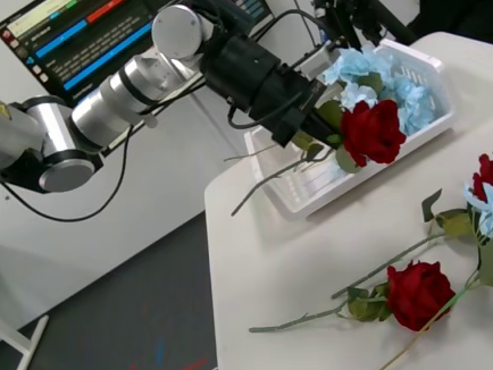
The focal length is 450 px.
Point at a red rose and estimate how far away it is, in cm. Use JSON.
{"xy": [416, 296], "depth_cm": 49.7}
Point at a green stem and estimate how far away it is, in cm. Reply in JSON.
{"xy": [425, 241], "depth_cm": 61.7}
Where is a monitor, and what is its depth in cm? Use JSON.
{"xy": [75, 36], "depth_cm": 182.1}
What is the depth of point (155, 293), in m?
2.470
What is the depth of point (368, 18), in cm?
112.5
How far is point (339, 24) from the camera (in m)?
1.198
